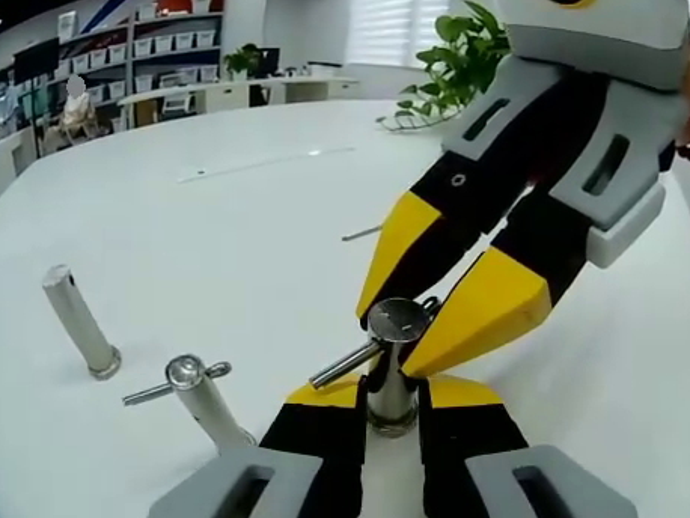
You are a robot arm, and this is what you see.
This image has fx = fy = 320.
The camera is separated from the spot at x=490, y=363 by 6.3 inches.
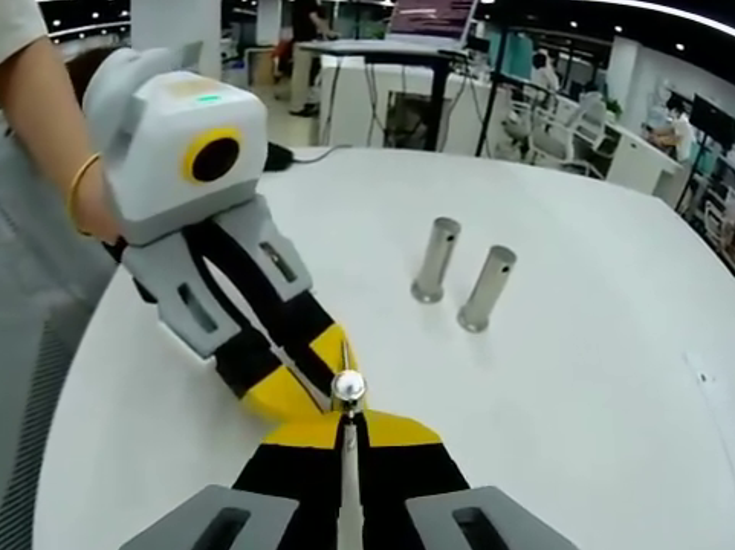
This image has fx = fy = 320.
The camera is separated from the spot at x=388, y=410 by 6.9 inches.
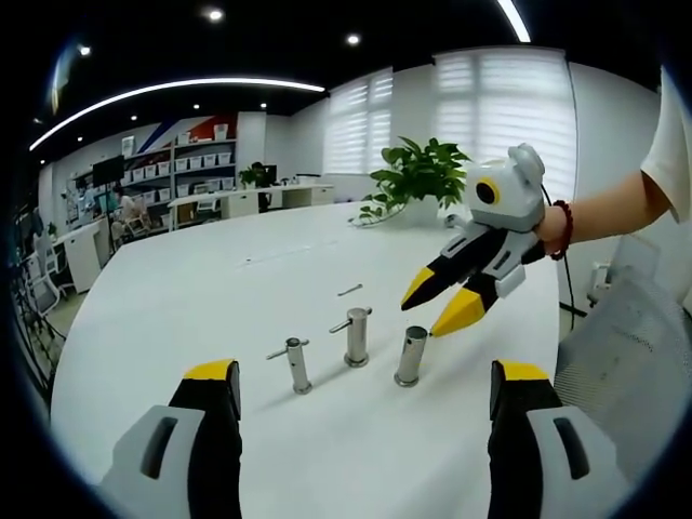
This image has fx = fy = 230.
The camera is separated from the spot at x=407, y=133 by 103.6 inches.
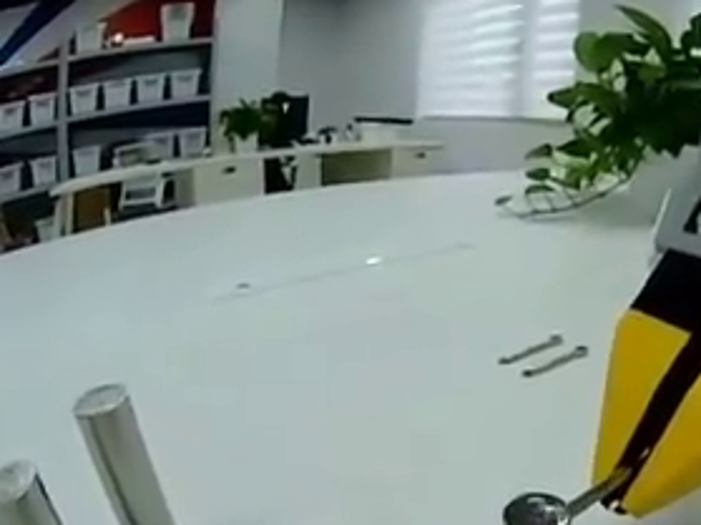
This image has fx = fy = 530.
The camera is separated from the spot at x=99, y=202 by 176.3 inches.
